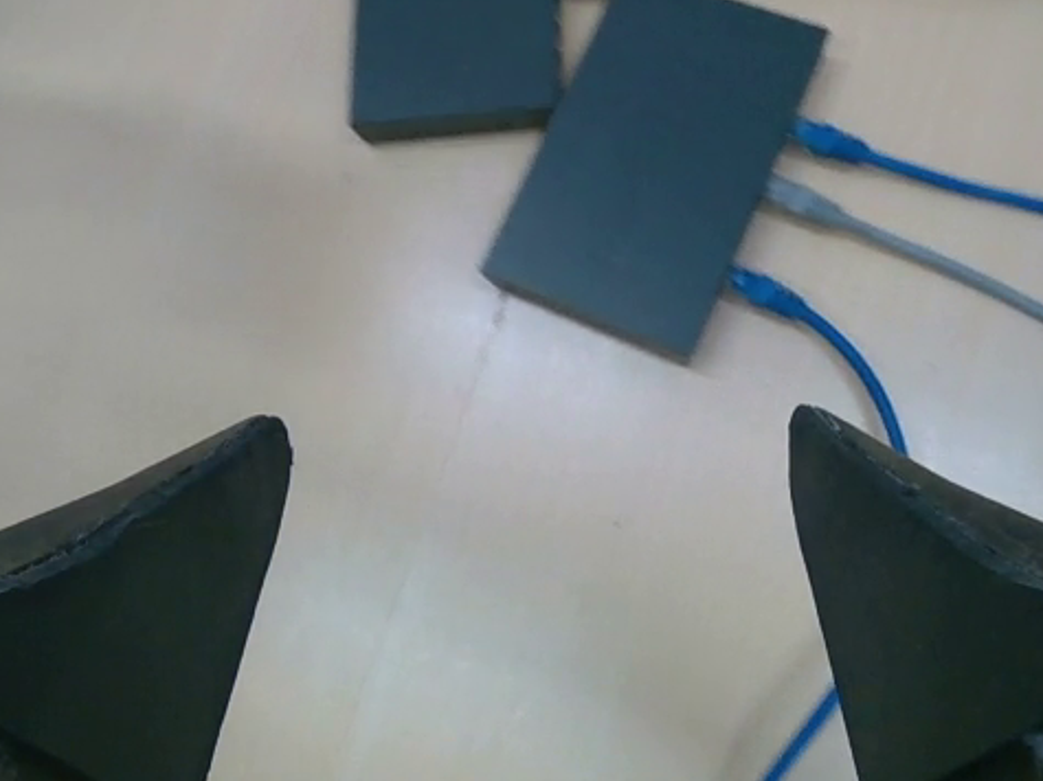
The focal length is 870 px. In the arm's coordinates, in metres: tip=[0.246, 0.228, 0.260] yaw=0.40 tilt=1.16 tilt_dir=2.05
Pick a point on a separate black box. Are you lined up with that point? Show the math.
Separate black box: at (637, 200)
Going straight down, the gripper lands at: (655, 516)
Error right in the picture ≈ 0.001 m
Error up in the picture ≈ 0.132 m
Picture right, in the arm's axes = (cos(yaw), sin(yaw)) = (cos(0.40), sin(0.40)) = (0.921, 0.389)
Picture up, in the arm's axes = (-sin(yaw), cos(yaw)) = (-0.389, 0.921)
Move = error right * picture right + error up * picture up = 0.001 * (0.921, 0.389) + 0.132 * (-0.389, 0.921) = (-0.050, 0.122) m
Target = tip + move = (0.246, 0.228) + (-0.050, 0.122) = (0.196, 0.350) m
Distance to move = sqrt((-0.050)^2 + 0.122^2) = 0.132 m
Lined up (within 0.02 m)? 0.132 >= 0.02, so no
